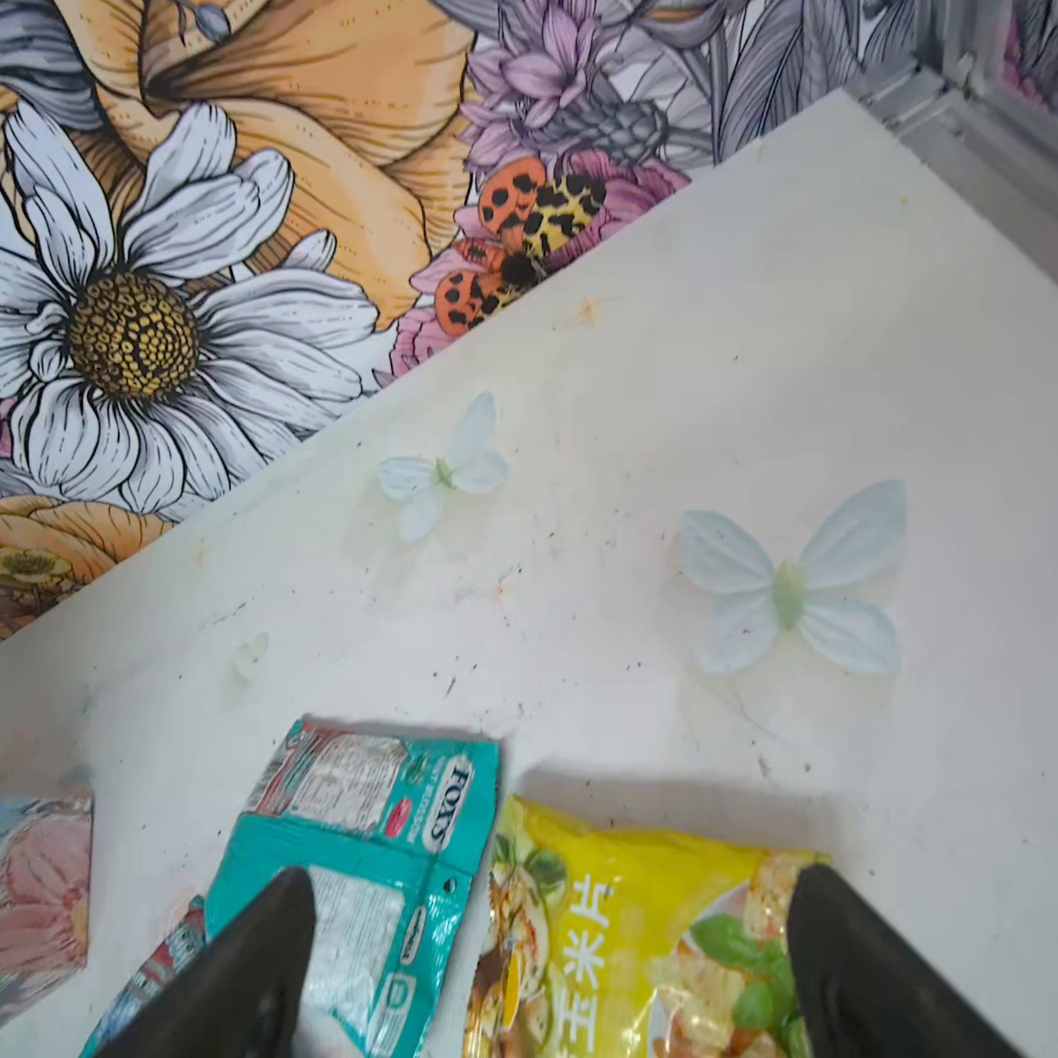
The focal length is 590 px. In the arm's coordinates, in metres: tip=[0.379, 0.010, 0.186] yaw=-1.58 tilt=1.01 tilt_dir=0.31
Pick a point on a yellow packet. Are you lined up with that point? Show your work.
Yellow packet: pixel (637, 914)
Going straight down, the gripper lands at: (741, 885)
Offset right in the image: about -0.039 m
Offset up in the image: about -0.009 m
Image right, in the arm's axes = (cos(yaw), sin(yaw)) = (cos(-1.58), sin(-1.58)) = (-0.009, -1.000)
Image up, in the arm's axes = (-sin(yaw), cos(yaw)) = (1.000, -0.009)
Move = offset right * image right + offset up * image up = -0.039 * (-0.009, -1.000) + (-0.009) * (1.000, -0.009) = (-0.009, 0.039) m
New position = tip + move = (0.379, 0.010) + (-0.009, 0.039) = (0.370, 0.049) m
Length of the move = sqrt((-0.009)^2 + 0.039^2) = 0.040 m
Lined up (within 0.02 m)? 0.040 >= 0.02, so no
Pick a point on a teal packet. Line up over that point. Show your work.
Teal packet: pixel (382, 879)
Going straight down, the gripper lands at: (741, 885)
Offset right in the image: about -0.160 m
Offset up in the image: about 0.002 m
Image right, in the arm's axes = (cos(yaw), sin(yaw)) = (cos(-1.58), sin(-1.58)) = (-0.009, -1.000)
Image up, in the arm's axes = (-sin(yaw), cos(yaw)) = (1.000, -0.009)
Move = offset right * image right + offset up * image up = -0.160 * (-0.009, -1.000) + 0.002 * (1.000, -0.009) = (0.003, 0.160) m
New position = tip + move = (0.379, 0.010) + (0.003, 0.160) = (0.382, 0.170) m
Length of the move = sqrt(0.003^2 + 0.160^2) = 0.160 m
Already lined up (within 0.02 m)? 0.160 >= 0.02, so no
